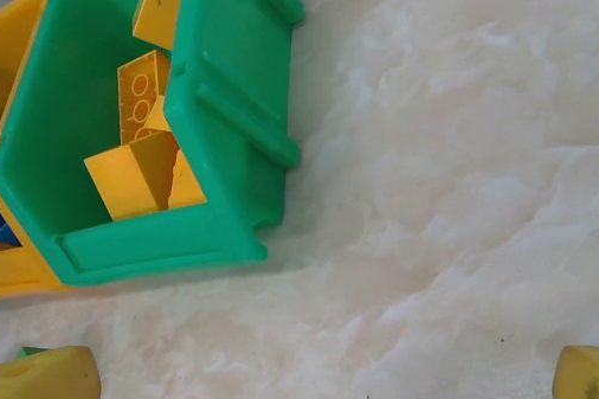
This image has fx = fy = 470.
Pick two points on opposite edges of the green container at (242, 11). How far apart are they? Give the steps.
True size ≈ 13.1 cm
Opposite edges: (17, 91), (287, 100)
Size in pixels = √((287 - 17)² + (100 - 91)²) = 270 px
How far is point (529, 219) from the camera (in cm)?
16.1
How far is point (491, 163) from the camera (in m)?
0.176
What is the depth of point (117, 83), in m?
0.272
